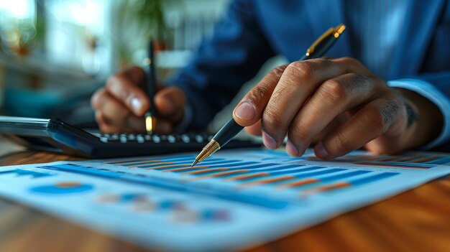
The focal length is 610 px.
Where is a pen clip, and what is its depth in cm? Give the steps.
Position in the image: (325, 36)
Endpoints: (306, 52), (344, 25)
Size in pixels = √((344 − 306)² + (52 − 25)²) = 47 px
Real size ≈ 3.4 cm
Depth = focal length × real size ÷ size in pixels = 610 × 3.4 ÷ 47 = 44.1 cm
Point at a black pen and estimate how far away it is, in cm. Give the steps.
Position in the image: (236, 128)
Endpoints: (190, 165), (343, 24)
Size in pixels = √((343 − 190)² + (165 − 24)²) = 208 px
Real size ≈ 12.7 cm
Depth = focal length × real size ÷ size in pixels = 610 × 12.7 ÷ 208 = 37.2 cm
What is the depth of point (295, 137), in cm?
37.8
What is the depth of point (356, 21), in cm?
64.7
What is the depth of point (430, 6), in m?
0.577
